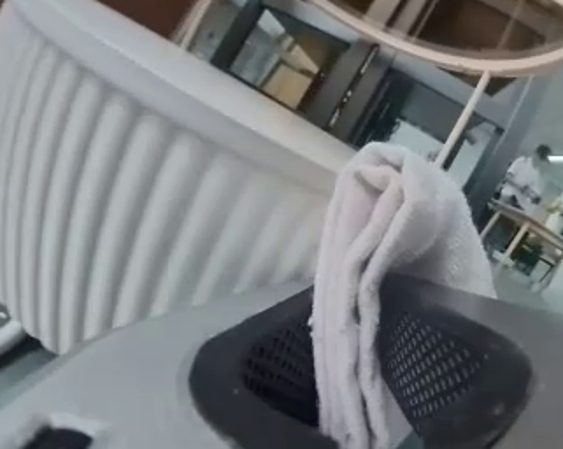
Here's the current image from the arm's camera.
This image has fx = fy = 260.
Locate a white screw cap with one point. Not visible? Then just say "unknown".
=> unknown
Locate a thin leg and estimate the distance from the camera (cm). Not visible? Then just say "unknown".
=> [467, 111], 32 cm
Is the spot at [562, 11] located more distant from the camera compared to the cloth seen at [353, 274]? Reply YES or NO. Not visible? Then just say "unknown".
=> YES
